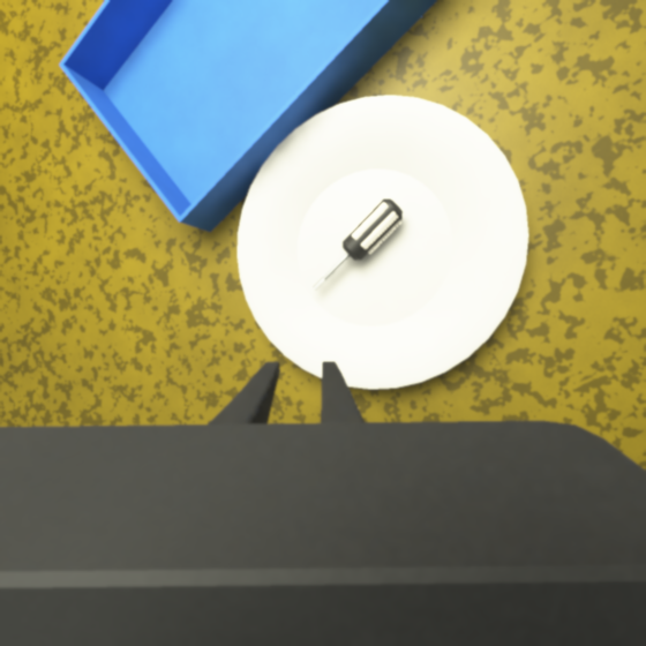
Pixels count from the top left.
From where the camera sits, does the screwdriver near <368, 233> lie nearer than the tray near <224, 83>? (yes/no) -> Yes.
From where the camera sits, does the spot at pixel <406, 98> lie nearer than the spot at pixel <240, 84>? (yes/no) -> Yes.
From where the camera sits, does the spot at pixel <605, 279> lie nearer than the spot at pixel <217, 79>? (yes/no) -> Yes.
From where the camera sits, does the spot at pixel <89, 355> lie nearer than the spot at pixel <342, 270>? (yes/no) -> No.
